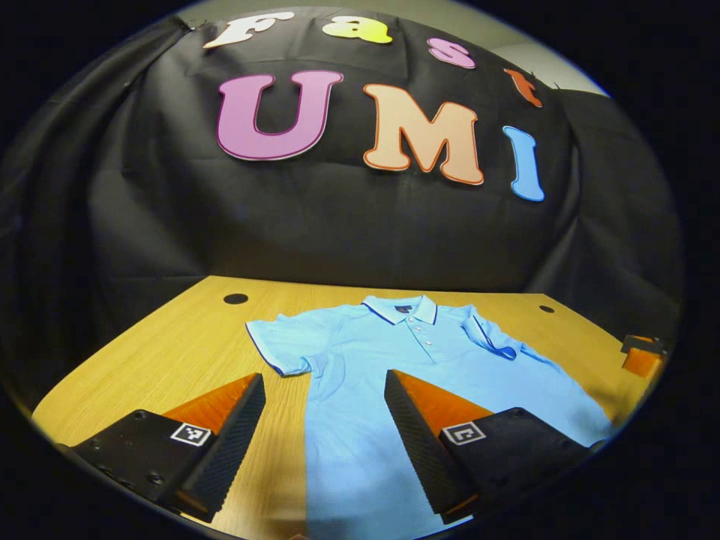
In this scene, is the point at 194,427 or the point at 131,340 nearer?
the point at 194,427

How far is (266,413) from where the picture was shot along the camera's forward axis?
183 millimetres

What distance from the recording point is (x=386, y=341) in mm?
358

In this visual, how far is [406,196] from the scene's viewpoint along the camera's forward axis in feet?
1.778

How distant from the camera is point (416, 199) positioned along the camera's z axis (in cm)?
54.8

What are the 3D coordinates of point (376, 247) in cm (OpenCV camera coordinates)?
(4.0, -6.2, 57.3)

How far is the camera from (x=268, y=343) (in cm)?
30.0

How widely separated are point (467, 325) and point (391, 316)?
0.480 ft

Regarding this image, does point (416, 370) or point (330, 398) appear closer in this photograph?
point (330, 398)

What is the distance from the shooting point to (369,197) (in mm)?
533

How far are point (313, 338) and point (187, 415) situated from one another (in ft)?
0.904

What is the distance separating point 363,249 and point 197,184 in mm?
445

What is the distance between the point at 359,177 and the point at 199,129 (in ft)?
1.399

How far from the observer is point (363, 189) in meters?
0.525

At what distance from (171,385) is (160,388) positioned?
15 millimetres

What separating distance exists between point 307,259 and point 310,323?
0.224 meters

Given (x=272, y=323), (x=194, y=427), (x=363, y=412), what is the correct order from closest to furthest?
(x=194, y=427) < (x=363, y=412) < (x=272, y=323)

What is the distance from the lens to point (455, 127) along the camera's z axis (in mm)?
504

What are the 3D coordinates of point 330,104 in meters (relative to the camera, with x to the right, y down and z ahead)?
(-0.051, -0.451, 0.444)

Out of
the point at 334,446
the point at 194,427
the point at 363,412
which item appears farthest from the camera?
the point at 363,412

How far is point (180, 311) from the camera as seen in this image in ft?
1.122

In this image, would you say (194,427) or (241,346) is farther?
(241,346)

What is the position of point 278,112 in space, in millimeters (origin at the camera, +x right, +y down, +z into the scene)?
(-172, -427, 425)
